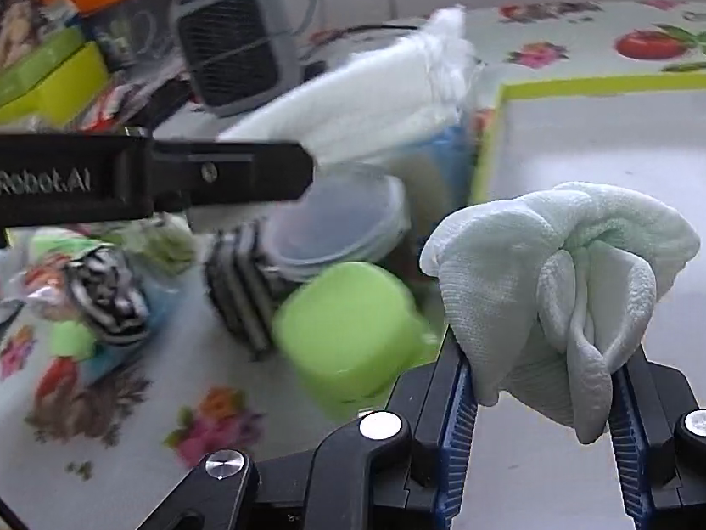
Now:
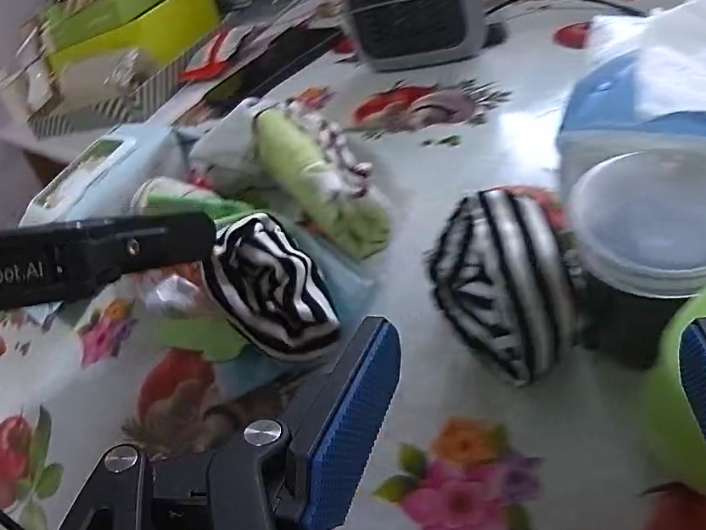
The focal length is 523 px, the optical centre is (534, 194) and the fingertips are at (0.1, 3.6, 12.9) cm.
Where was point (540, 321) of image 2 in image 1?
[246, 310]
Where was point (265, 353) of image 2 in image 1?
[106, 345]
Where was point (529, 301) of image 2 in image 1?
[237, 296]
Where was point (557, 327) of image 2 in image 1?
[260, 314]
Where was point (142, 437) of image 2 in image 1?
[38, 424]
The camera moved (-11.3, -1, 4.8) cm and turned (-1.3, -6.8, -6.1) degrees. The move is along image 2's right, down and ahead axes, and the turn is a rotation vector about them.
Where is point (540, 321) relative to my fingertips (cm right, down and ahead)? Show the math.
Match in image 1: (246, 310)
Lens distortion: too large to triangulate
Depth: about 17.6 cm
Right of the camera = (x - centre x) * depth / focal length = (540 - 534) * 17.6 / 523 = 0.2 cm
Down from the camera = (y - centre y) * depth / focal length = (321 - 194) * 17.6 / 523 = 4.3 cm
Offset = (right, down, depth) - fingertips = (0.2, 4.3, 17.6) - (0.1, 3.6, 12.9) = (0.1, 0.7, 4.7) cm
Would the fingertips close on that exact spot? no
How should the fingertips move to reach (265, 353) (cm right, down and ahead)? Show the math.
Match in image 1: (106, 345)
Lens distortion: too large to triangulate
Depth: about 19.5 cm
Right of the camera: about -11.5 cm
Down from the camera: about 6.8 cm
Offset = (right, down, depth) - fingertips = (-11.5, 6.8, 19.5) - (0.1, 3.6, 12.9) = (-11.6, 3.2, 6.6) cm
Would the fingertips close on that exact spot? no
